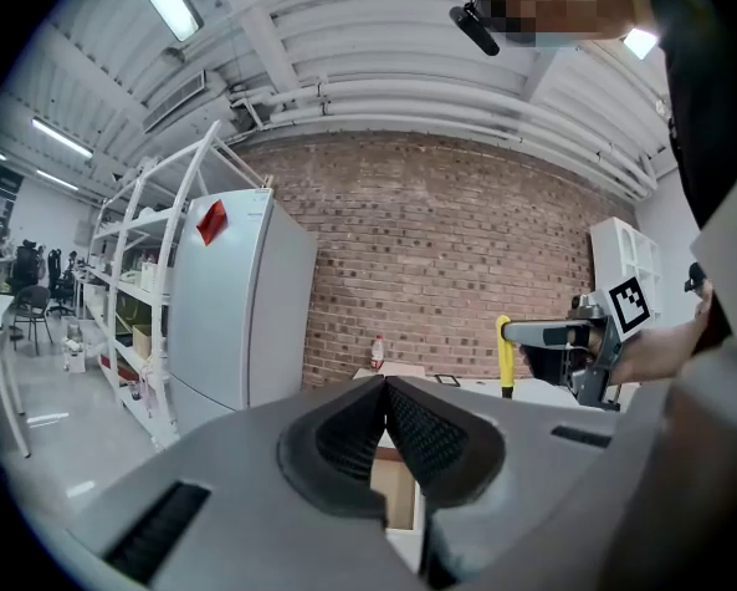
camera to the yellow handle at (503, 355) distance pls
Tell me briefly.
202 mm.
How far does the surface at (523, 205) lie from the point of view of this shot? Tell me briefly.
About 1053 mm.
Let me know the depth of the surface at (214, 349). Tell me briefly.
The camera is 601 mm from the surface at (214, 349).
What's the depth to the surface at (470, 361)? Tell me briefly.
Its depth is about 1052 mm.
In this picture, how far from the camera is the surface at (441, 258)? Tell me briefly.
The camera is 1114 mm from the surface at (441, 258).
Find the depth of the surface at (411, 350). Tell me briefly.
It's about 1106 mm away.
